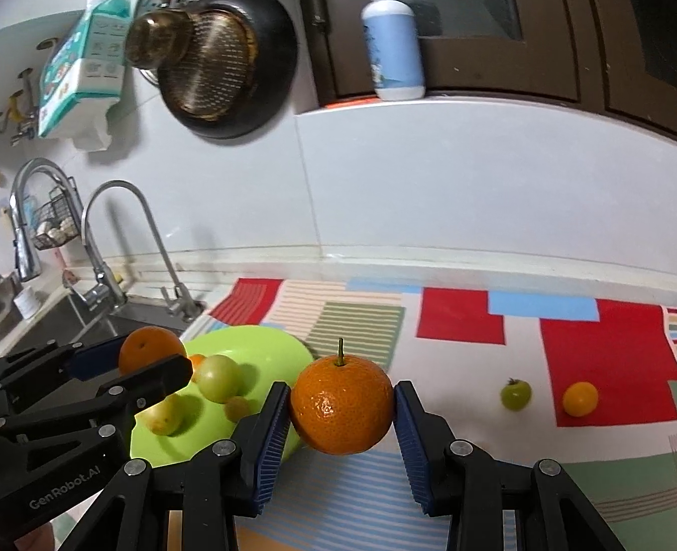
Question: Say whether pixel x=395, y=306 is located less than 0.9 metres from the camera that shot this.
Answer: yes

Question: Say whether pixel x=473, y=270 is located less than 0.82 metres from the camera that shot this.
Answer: yes

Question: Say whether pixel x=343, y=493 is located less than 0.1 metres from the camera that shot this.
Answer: no

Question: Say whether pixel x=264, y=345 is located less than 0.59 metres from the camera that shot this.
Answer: yes

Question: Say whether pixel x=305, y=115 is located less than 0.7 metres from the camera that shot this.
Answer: yes

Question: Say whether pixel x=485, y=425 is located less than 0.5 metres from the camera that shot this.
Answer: yes

